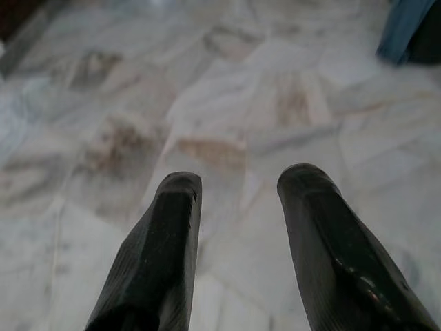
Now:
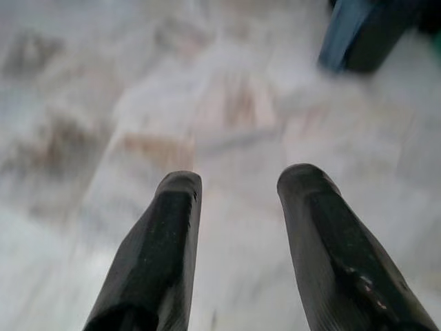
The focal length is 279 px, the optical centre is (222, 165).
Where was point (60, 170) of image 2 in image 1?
[121, 173]
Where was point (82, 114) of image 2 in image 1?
[139, 120]
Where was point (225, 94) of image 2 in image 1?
[276, 94]
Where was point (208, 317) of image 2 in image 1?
[266, 321]
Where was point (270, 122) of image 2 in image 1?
[325, 120]
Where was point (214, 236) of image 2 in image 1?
[269, 238]
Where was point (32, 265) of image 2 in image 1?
[98, 261]
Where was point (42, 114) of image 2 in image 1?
[104, 121]
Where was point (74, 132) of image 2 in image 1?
[133, 137]
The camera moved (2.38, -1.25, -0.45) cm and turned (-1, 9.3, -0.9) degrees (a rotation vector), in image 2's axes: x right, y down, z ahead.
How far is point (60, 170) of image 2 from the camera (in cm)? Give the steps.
Same point in image 1: (121, 173)
Lens distortion: small
Without the rotation = (121, 173) rotated by (1, -9.3, 0.9) degrees = (66, 166)
Shift in x = 66 − 60 = 6 px, too small to triangulate
Estimated depth ≈ 90.2 cm
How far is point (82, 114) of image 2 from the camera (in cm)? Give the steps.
Same point in image 1: (139, 120)
Lens distortion: small
Without the rotation = (139, 120) rotated by (1, -9.3, 0.9) degrees = (87, 110)
Shift in x = 87 − 82 = 5 px, too small to triangulate
Estimated depth ≈ 102.6 cm
